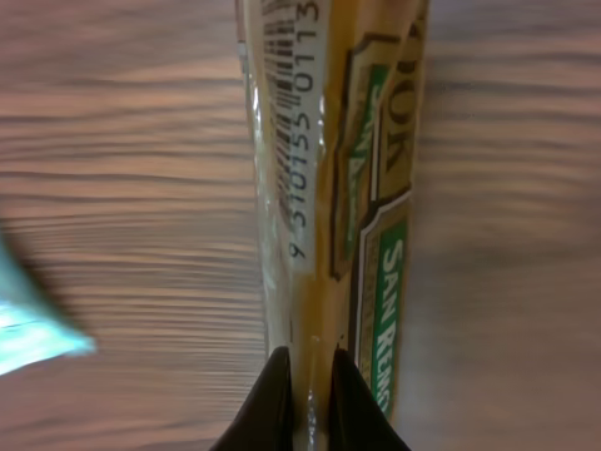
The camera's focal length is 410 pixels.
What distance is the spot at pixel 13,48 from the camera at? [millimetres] From the viewpoint of this photo, the spot at pixel 13,48 is 148mm away.
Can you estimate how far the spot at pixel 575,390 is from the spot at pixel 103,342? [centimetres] The spot at pixel 103,342 and the spot at pixel 575,390 are 21.3cm apart.
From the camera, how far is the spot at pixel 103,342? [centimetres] Looking through the camera, the spot at pixel 103,342 is about 19.7cm away.
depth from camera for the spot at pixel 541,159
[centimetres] Seen from the camera, the spot at pixel 541,159 lies at a depth of 13.3cm.
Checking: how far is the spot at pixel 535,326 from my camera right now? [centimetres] The camera is separated from the spot at pixel 535,326 by 15.7cm.
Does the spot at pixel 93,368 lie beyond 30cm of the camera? No
